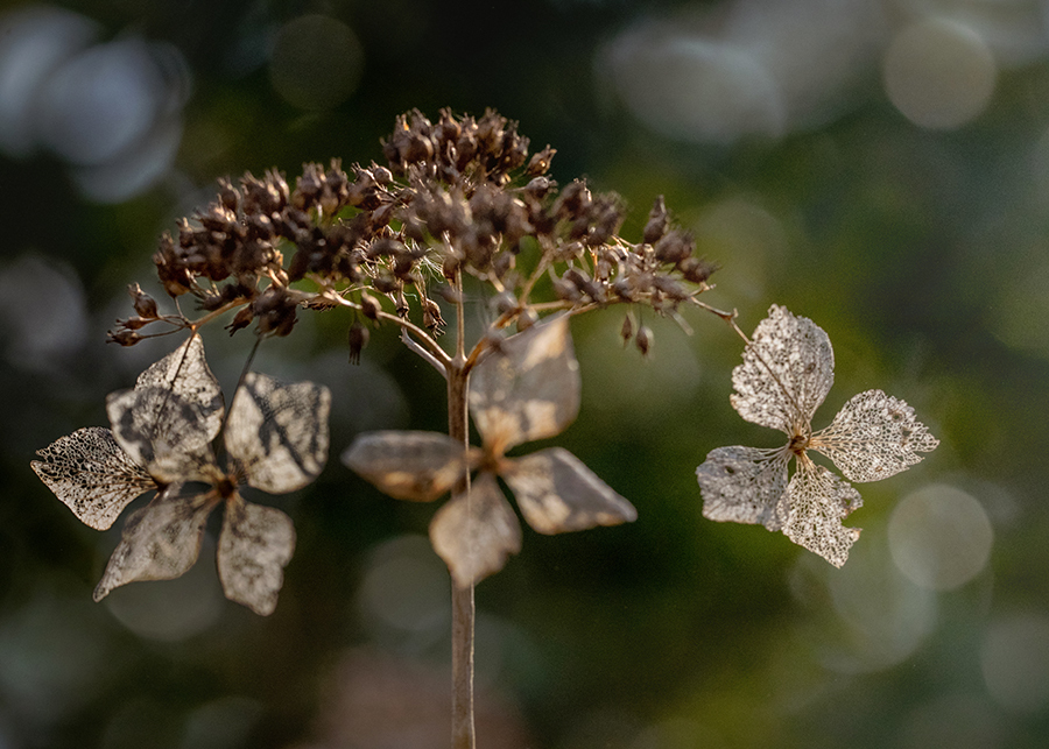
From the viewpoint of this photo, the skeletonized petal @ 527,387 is eight centimetres away.
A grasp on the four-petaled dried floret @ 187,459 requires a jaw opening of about three centimetres.
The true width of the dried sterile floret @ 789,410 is three centimetres.
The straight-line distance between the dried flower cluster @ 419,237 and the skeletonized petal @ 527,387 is three centimetres.
